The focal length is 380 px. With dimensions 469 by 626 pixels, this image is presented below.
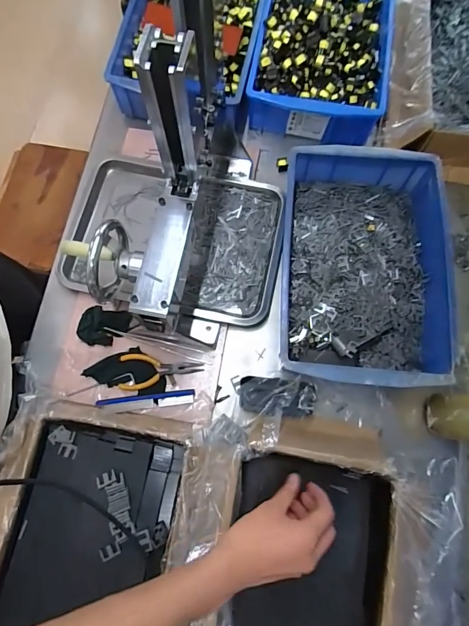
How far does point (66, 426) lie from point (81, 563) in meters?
0.17

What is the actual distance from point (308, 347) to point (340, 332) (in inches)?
2.12

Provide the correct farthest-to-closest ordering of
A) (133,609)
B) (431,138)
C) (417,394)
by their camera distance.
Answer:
1. (431,138)
2. (417,394)
3. (133,609)

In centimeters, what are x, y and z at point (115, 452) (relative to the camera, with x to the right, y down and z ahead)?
(-15.7, 18.5, 50.0)

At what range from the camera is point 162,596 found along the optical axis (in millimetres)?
349

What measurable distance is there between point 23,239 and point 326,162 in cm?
68.4

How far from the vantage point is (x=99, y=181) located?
0.68 m

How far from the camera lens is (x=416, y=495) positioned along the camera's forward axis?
455mm

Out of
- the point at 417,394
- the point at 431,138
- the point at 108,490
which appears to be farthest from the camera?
the point at 431,138

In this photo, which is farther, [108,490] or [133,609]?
[108,490]

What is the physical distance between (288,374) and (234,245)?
0.23 m

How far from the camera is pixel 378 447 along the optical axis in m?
0.52

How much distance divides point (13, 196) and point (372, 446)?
92.7 cm

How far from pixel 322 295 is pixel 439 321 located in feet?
0.59

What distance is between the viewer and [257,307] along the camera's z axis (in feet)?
1.97

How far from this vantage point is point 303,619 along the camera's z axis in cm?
50.3

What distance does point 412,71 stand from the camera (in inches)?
26.32

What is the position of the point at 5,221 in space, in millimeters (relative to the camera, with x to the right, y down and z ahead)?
(-529, -212, 872)

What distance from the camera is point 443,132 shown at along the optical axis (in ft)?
2.06

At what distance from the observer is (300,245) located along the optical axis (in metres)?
0.60

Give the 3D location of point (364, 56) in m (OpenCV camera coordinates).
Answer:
(0.220, -0.436, 0.642)

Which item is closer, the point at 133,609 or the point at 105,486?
the point at 133,609

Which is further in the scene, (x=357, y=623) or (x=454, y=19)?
(x=454, y=19)
